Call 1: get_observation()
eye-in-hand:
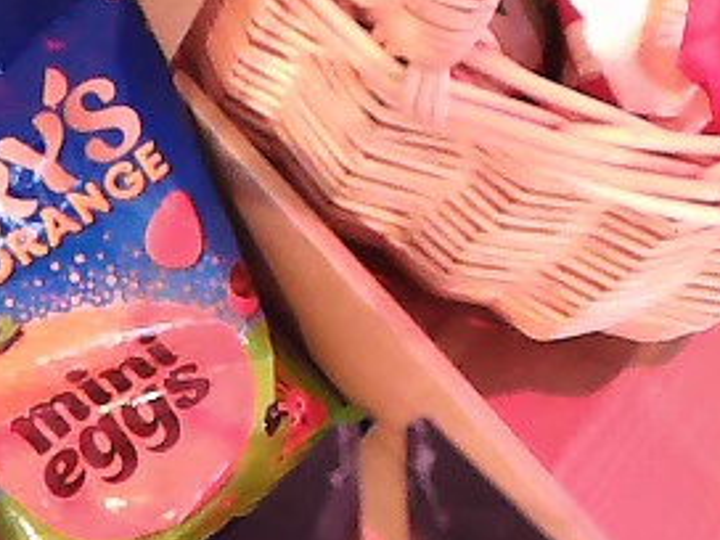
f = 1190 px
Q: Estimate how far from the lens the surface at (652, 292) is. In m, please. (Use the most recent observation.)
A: 0.274m
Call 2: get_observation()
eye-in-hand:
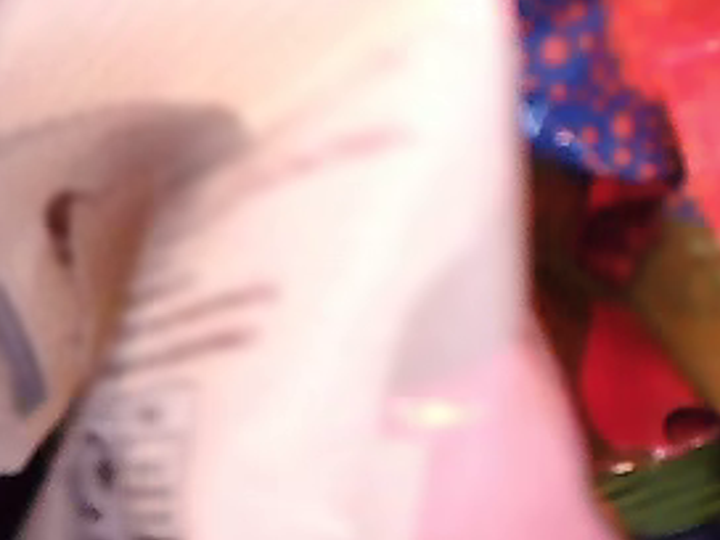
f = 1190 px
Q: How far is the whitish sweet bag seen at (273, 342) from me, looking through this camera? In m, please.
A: 0.075m
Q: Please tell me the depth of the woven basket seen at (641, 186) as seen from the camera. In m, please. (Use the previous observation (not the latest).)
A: 0.231m
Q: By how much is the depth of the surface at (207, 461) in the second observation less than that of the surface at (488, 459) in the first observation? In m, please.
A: 0.189m
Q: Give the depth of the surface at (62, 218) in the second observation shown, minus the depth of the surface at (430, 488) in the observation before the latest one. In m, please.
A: -0.028m
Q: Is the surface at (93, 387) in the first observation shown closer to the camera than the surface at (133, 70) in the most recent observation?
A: no
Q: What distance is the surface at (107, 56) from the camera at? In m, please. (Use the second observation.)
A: 0.076m
